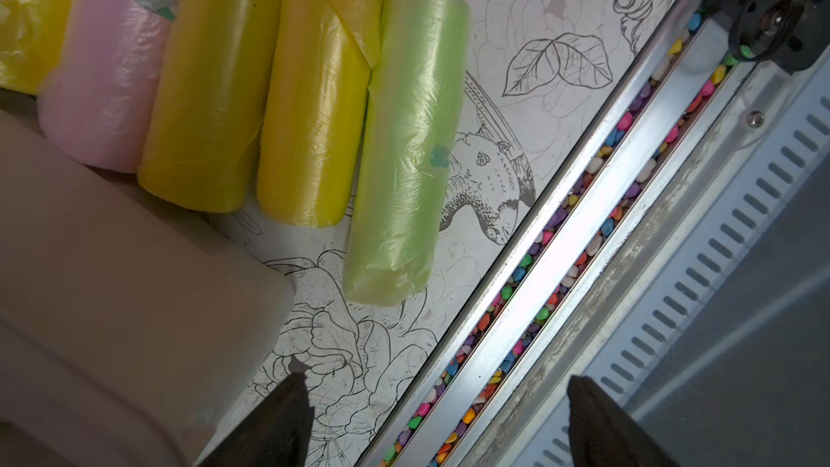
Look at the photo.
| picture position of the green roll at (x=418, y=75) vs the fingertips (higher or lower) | higher |
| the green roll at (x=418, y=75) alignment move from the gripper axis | left 1.1cm; up 6.3cm |
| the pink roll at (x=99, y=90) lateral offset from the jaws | left 16.9cm |
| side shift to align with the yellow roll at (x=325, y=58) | left 5.6cm |
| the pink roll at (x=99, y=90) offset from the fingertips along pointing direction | 11.4cm |
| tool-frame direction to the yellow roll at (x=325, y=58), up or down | up |
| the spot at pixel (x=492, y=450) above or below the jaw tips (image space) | below |
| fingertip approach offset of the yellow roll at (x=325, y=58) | 11.5cm |
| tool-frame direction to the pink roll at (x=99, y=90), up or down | up |
